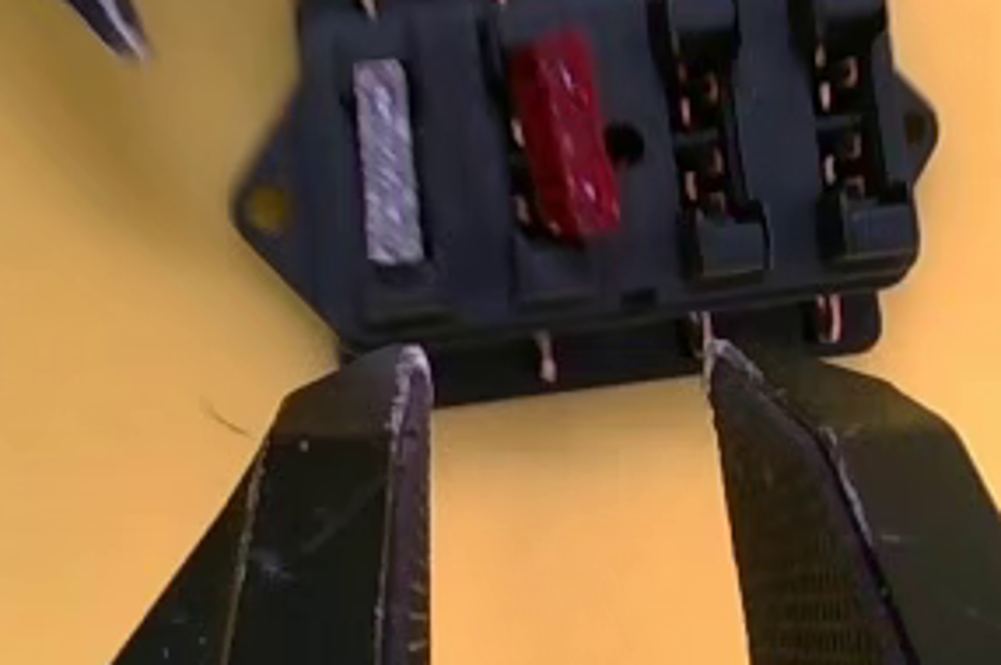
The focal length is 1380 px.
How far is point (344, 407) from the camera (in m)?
0.082
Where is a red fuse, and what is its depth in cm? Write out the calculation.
Position in the image: (558, 82)
Endpoints: (544, 38), (583, 238)
Span in pixels = sqrt((583 - 544)^2 + (238 - 38)^2) = 204 px
Real span ≈ 2.2 cm
Depth = focal length * real span / span in pixels = 1380 * 2.2 / 204 = 14.9 cm
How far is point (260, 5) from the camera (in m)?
0.172
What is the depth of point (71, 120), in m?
0.168
